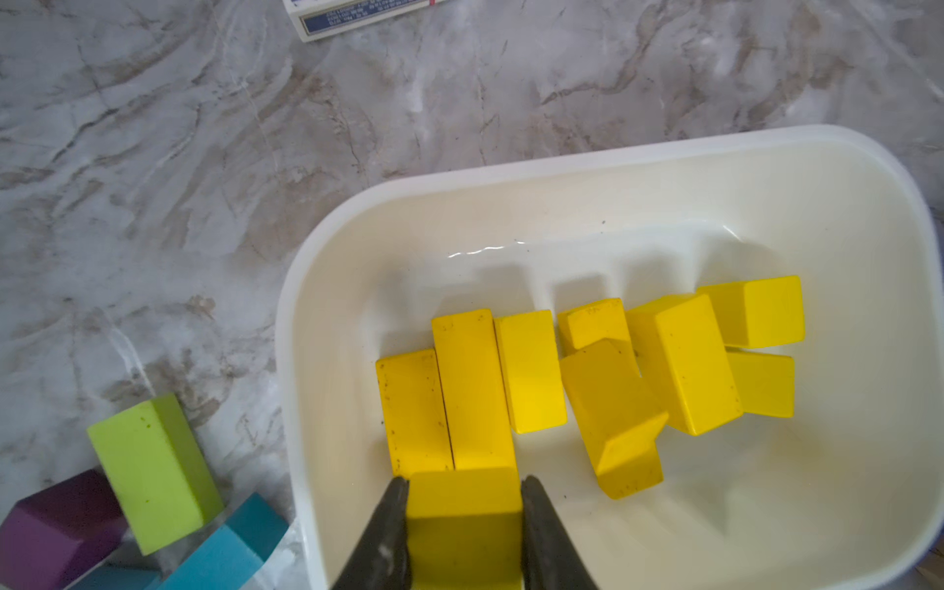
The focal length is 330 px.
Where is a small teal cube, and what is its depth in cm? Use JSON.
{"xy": [231, 556], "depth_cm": 13.9}
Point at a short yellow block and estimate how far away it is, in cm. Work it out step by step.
Position in the image: (758, 308)
Endpoints: (748, 281), (756, 347)
Apparent size = √((756 - 748)² + (347 - 281)²) = 66 px
True size ≈ 2.9 cm
Distance from the camera = focal length × true size / apparent size = 330 × 2.9 / 66 = 14.5 cm
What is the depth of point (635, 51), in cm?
17.6
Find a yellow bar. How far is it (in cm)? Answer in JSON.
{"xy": [463, 333], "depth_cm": 15.2}
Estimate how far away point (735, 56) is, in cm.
18.2
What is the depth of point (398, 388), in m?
0.151
